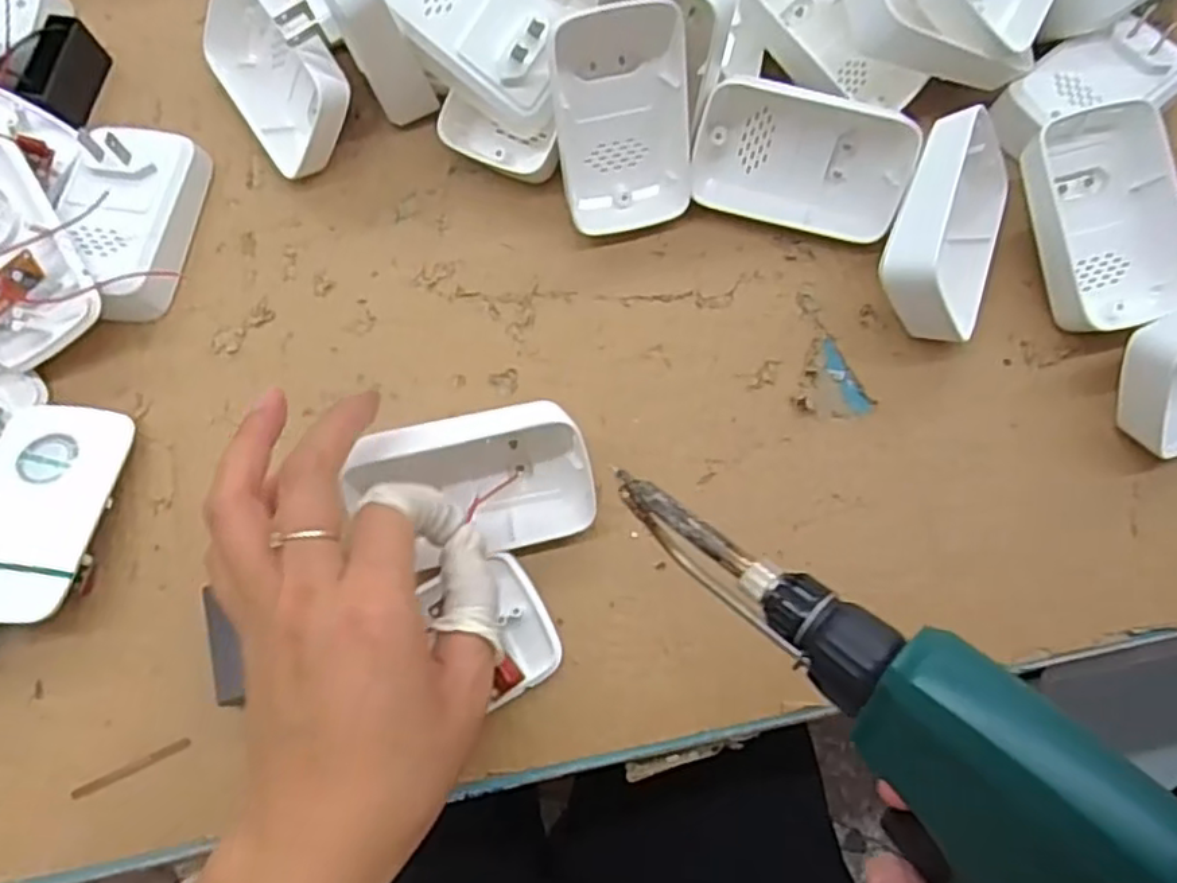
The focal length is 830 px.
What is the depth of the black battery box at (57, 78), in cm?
41.7
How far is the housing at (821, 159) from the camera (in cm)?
38.8
